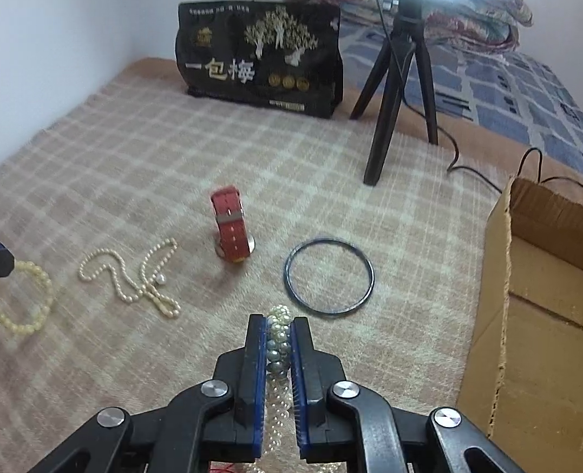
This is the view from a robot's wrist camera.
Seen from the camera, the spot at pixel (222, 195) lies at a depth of 9.4 in.
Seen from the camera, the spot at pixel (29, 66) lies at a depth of 13.3 in.
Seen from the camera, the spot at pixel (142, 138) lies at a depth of 14.8 in.
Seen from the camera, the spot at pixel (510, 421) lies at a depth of 6.5 in.
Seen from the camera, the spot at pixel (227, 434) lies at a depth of 2.5 in.
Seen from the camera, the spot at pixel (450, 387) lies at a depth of 7.6 in.
